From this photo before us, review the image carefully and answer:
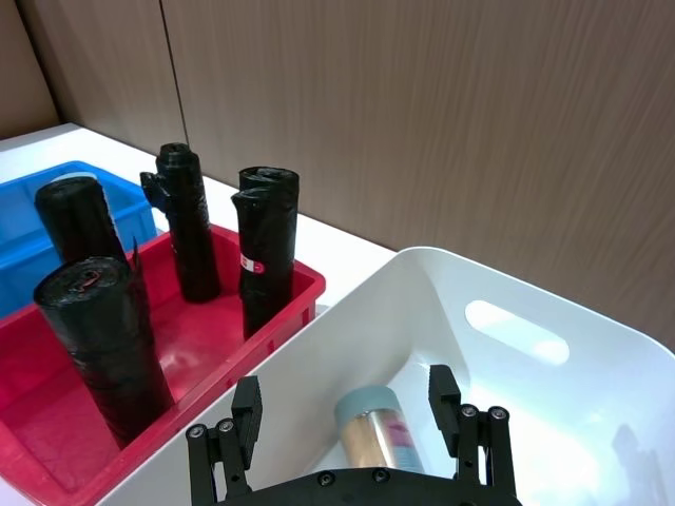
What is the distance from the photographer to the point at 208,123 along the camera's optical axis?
2.030ft

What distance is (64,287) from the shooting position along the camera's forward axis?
211mm

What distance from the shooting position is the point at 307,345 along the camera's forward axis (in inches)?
10.44

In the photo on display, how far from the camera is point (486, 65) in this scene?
0.364m

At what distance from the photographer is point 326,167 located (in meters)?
0.529

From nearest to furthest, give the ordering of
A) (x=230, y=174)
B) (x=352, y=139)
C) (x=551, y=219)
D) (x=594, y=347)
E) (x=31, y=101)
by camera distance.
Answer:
(x=594, y=347) < (x=551, y=219) < (x=352, y=139) < (x=230, y=174) < (x=31, y=101)

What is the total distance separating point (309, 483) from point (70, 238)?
0.888ft

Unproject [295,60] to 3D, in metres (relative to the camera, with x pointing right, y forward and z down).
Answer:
(-0.046, 0.477, -0.223)

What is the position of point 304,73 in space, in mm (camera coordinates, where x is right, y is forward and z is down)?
(-36, 478, -209)

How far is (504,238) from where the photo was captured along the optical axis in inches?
17.12

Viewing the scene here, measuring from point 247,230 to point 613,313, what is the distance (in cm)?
36.0

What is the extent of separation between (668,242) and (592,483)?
8.27 inches

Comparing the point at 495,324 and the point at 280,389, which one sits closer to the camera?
the point at 280,389

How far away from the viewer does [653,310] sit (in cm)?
38.2

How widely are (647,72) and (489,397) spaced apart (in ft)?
0.913

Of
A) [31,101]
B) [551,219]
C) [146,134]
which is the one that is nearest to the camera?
[551,219]

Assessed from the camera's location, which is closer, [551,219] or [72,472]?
[72,472]

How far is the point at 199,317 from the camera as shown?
418 mm

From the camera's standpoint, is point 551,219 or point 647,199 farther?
point 551,219

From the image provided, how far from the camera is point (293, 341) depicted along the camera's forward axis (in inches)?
9.89

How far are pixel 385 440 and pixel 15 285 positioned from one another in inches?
14.21

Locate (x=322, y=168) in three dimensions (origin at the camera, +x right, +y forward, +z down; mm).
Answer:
(-17, 533, -110)

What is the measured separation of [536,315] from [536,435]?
0.098m
